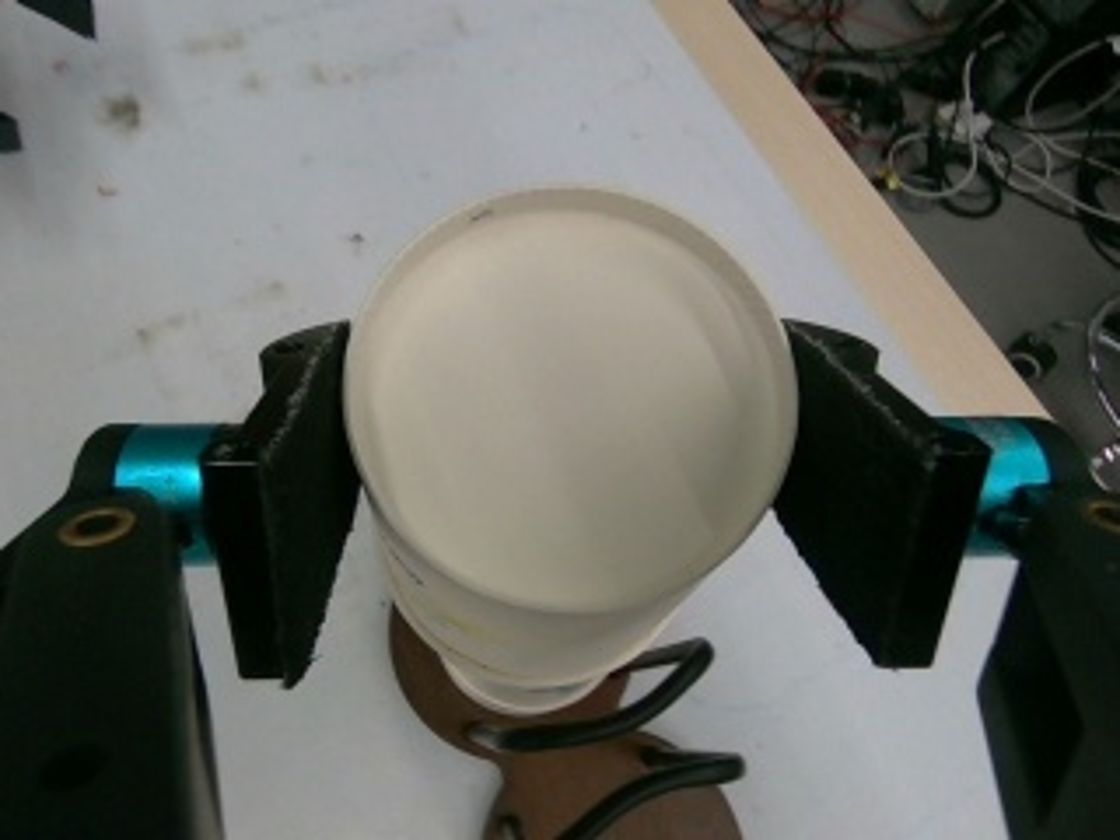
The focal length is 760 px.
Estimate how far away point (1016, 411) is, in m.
0.42
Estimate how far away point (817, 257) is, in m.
0.43
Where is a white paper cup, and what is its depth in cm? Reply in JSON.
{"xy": [568, 369], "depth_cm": 10.0}
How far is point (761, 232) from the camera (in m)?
0.43
